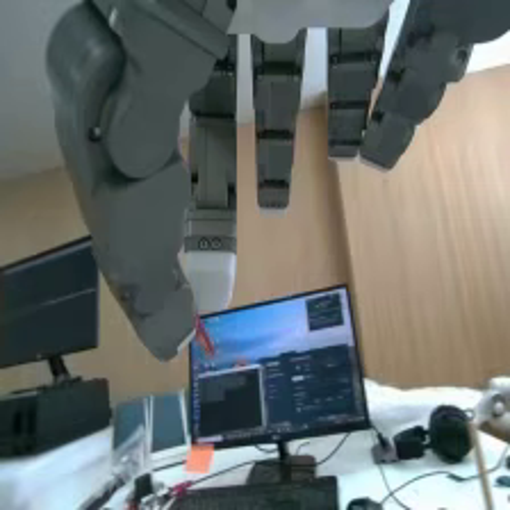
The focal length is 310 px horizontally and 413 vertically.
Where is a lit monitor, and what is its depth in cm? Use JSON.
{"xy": [278, 369], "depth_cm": 97.1}
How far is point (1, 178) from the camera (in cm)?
326.9
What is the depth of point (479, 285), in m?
2.414
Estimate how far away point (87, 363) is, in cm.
281.6
